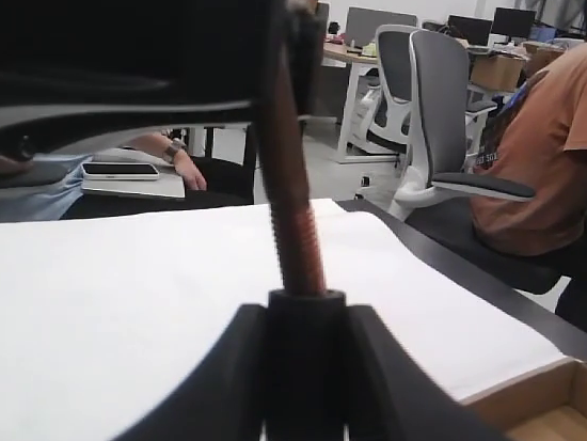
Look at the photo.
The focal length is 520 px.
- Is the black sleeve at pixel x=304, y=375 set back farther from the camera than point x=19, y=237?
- No
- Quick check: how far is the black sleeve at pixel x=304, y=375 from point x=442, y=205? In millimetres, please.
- Approx. 1708 mm
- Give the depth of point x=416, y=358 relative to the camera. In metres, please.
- Approx. 0.466 m
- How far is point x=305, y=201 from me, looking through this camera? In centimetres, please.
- Approx. 10.8 cm
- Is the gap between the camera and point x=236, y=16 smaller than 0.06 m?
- No
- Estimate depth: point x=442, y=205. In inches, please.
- Approx. 68.4 in
